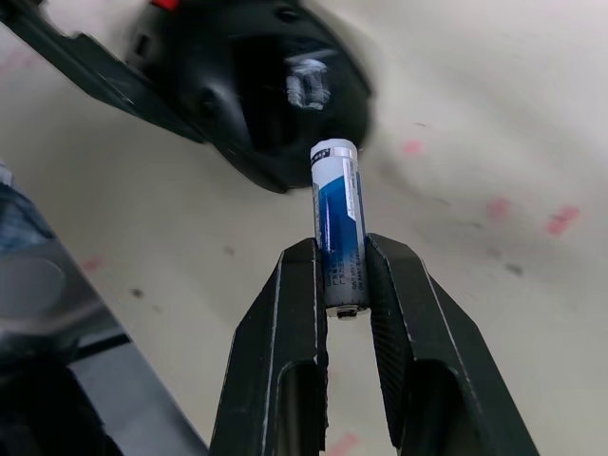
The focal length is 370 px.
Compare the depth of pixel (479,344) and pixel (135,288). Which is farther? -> pixel (135,288)
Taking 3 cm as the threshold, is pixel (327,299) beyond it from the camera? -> yes
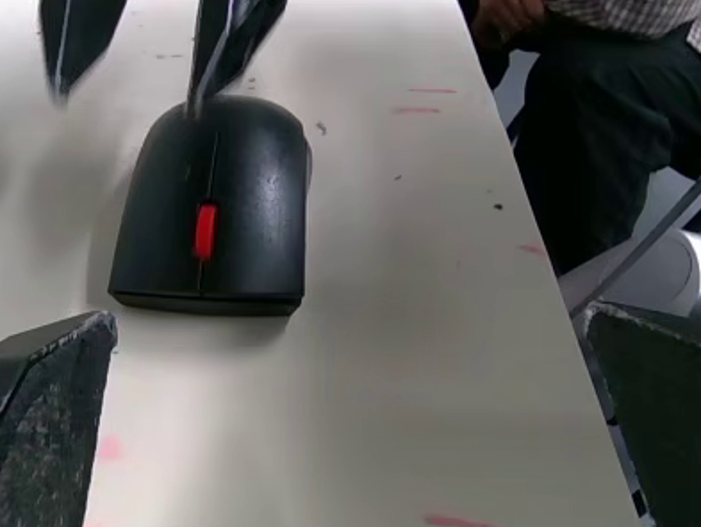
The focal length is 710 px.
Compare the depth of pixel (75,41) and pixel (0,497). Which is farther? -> pixel (75,41)
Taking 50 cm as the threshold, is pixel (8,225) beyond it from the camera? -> no
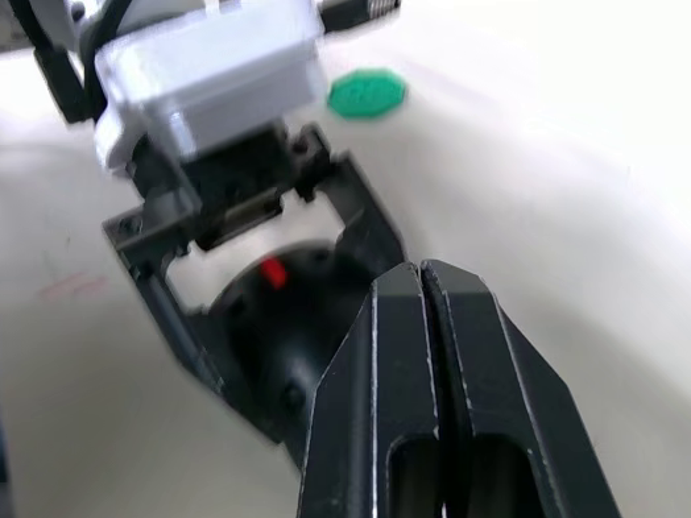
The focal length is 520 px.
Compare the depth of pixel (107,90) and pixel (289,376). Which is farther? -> pixel (289,376)
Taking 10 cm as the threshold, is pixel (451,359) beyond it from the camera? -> no
